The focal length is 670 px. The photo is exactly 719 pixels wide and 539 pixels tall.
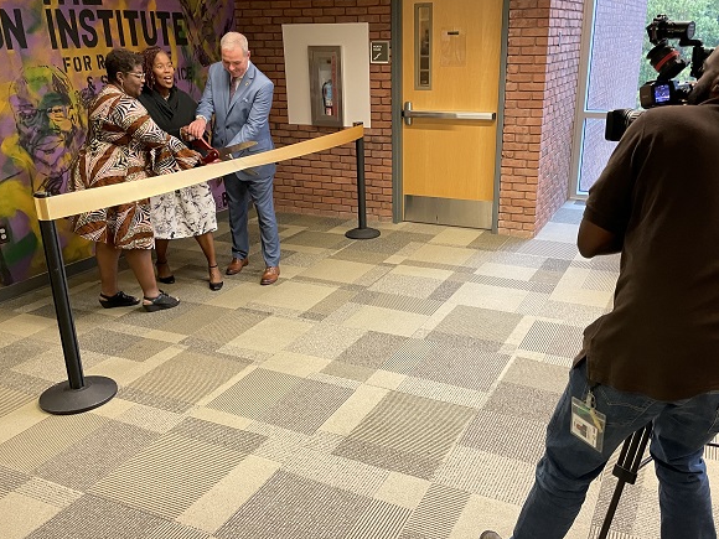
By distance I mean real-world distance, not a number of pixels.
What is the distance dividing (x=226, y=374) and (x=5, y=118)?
89.8 inches

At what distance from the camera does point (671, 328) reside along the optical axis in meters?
1.37

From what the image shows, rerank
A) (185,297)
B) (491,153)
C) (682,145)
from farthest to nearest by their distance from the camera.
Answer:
(491,153), (185,297), (682,145)

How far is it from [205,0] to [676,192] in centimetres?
527

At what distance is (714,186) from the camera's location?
1.29 m

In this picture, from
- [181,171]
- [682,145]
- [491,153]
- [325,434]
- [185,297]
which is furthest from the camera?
[491,153]

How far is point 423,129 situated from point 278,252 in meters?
1.79

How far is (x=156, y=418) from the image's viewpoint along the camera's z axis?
295 centimetres

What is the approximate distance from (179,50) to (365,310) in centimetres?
291

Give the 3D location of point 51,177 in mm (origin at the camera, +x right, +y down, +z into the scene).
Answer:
(-2055, -611, 4557)

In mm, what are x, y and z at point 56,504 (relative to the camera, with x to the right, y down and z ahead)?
(-1088, 847, 2424)

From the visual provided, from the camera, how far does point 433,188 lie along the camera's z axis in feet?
18.6

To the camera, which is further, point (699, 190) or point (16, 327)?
point (16, 327)

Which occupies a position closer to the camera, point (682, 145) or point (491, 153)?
point (682, 145)

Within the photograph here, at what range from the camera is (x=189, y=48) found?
560cm

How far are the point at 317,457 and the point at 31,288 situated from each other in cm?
282

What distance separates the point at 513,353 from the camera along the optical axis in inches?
135

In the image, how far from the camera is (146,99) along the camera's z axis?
13.3 feet

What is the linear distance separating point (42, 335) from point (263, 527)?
7.21ft

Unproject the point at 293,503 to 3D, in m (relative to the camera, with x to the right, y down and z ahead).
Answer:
(-0.24, 0.84, 2.38)

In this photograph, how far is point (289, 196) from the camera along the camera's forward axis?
6357 millimetres

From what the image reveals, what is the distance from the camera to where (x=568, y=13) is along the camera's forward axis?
530cm

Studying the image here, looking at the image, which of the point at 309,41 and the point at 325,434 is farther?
the point at 309,41
